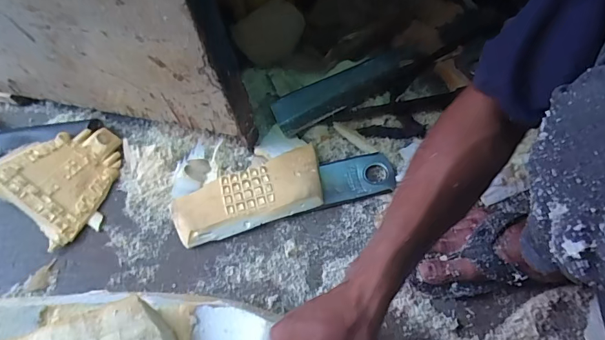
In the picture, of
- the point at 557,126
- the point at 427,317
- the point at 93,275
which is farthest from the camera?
the point at 93,275

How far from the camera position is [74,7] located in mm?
483

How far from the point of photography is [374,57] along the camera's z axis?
0.750 metres

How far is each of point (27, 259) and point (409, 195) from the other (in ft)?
1.898

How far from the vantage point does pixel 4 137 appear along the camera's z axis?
0.701 m

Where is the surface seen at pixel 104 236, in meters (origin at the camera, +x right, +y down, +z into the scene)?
(-0.303, 0.101, 0.628)

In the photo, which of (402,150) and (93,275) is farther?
(402,150)

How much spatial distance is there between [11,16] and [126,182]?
0.278m

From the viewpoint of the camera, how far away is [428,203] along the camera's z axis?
0.346 metres

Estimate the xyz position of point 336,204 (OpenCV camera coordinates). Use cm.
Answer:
(5.3, 5.2, 62.7)

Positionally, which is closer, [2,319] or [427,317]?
[2,319]

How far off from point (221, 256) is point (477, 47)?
0.593 metres

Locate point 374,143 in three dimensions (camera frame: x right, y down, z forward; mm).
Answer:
(121, -45, 679)

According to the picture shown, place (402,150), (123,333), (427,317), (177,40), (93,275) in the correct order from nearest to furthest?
(123,333) → (177,40) → (427,317) → (93,275) → (402,150)

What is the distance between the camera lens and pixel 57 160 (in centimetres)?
66.4

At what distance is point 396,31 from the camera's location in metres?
0.770

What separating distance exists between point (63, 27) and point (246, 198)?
13.07 inches

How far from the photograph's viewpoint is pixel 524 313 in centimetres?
52.9

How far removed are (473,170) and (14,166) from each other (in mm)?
667

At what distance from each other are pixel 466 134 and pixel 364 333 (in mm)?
190

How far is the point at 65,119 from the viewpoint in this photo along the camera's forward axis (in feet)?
2.438

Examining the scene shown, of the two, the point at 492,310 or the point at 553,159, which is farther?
the point at 492,310

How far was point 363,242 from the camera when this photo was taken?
596 mm
